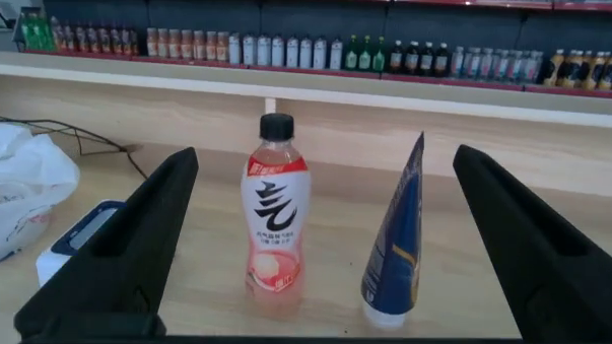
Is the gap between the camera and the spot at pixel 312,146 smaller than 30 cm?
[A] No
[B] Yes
[A] No
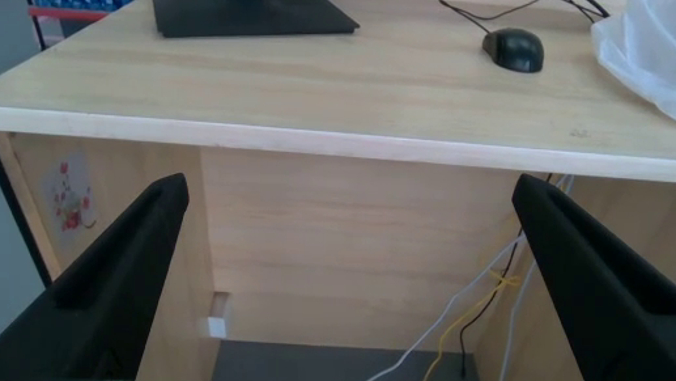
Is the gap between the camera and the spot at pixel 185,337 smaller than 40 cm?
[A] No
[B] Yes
[A] No
